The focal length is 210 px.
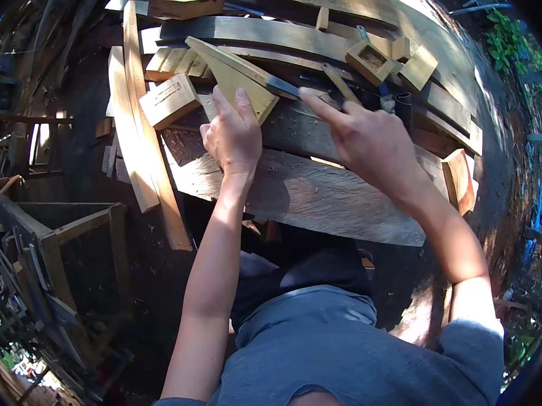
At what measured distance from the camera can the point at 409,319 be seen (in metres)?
1.221

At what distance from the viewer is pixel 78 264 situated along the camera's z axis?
112.5cm

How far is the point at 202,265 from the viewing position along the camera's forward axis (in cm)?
24.7

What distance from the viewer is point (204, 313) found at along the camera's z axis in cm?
23.0

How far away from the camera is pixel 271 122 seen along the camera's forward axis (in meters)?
0.329

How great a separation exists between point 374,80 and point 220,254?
396mm

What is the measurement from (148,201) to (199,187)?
96 millimetres

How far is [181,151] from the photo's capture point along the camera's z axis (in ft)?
1.135

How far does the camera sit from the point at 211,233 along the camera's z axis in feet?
0.879

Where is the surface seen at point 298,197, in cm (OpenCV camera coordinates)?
(4.8, -0.9, 35.8)

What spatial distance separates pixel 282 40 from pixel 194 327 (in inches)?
19.00

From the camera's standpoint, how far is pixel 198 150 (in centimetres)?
34.6

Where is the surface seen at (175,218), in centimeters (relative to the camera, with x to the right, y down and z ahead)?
(-16.7, 2.8, 33.8)

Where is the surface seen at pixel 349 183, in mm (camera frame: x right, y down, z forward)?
(142, -35, 355)

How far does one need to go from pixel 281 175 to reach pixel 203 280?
0.210 metres

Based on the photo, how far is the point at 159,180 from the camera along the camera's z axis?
321mm

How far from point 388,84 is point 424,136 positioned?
0.563ft

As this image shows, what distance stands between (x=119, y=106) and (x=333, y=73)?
41.4cm
